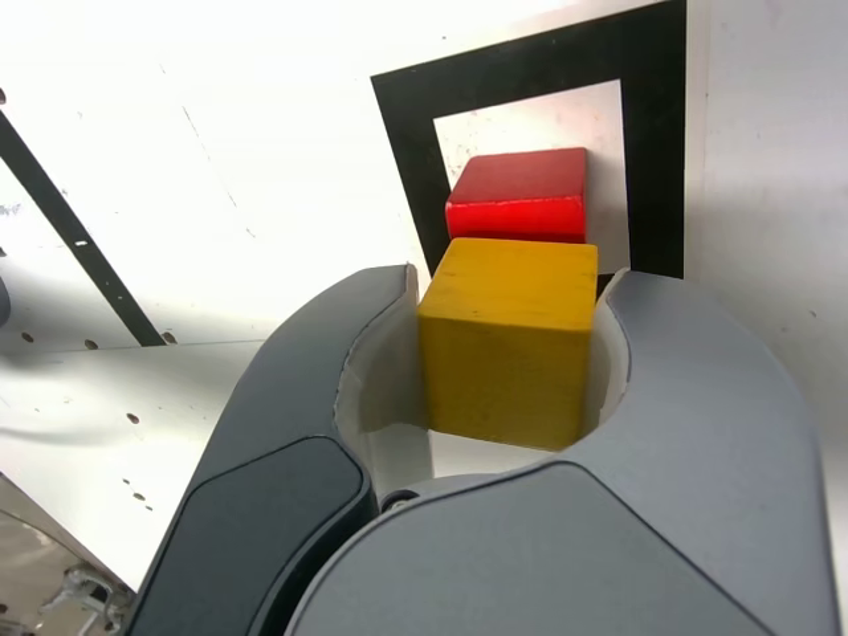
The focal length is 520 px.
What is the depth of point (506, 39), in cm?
15.9
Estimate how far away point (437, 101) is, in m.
0.18
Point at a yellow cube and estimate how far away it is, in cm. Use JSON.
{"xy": [508, 339], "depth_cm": 11.4}
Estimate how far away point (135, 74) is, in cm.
19.8
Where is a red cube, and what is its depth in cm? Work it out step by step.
Pixel: (518, 200)
Edge pixels: (451, 193), (586, 195)
Apparent span = √((586 − 451)² + (195 − 193)²) = 135 px
Actual span ≈ 4.1 cm
Depth = focal length × actual span ÷ apparent span = 520 × 4.1 ÷ 135 = 15.8 cm
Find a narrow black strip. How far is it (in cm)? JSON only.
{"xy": [66, 225], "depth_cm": 25.8}
